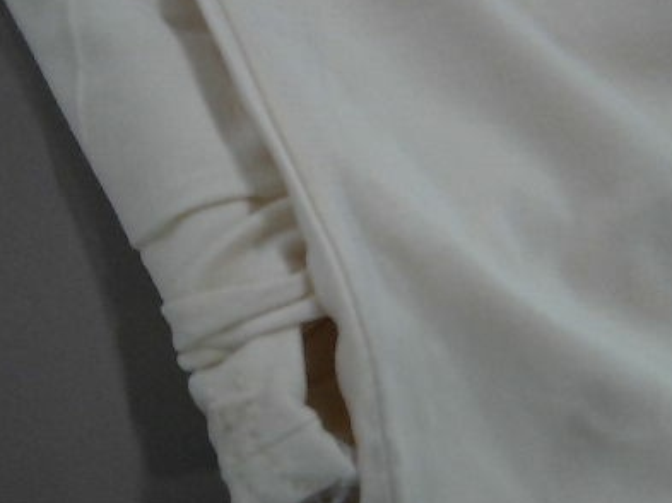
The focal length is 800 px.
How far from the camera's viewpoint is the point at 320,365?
0.139 metres

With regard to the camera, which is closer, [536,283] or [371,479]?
[371,479]

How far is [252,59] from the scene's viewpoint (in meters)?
0.143

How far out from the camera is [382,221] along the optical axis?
141 millimetres

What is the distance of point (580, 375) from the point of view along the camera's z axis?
6.29 inches

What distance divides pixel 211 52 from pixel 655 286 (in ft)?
0.339

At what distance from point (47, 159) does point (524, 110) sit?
0.327 feet

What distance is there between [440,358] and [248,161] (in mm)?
50

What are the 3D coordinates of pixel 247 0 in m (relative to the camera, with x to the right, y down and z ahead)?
(-0.016, -0.046, 0.149)

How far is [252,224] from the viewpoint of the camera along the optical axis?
14.1cm

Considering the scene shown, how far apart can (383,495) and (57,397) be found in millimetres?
71

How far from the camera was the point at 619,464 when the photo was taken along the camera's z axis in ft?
0.557

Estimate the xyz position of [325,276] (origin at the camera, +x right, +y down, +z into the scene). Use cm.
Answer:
(-0.2, 0.4, 13.4)

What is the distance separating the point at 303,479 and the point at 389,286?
0.037 meters

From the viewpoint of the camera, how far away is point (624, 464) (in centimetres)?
17.0

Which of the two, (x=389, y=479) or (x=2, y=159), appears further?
(x=2, y=159)

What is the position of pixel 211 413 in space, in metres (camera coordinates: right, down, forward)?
(-0.022, 0.029, 0.138)

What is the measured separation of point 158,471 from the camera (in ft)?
0.533

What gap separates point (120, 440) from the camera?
6.36 inches

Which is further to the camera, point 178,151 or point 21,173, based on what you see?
point 21,173
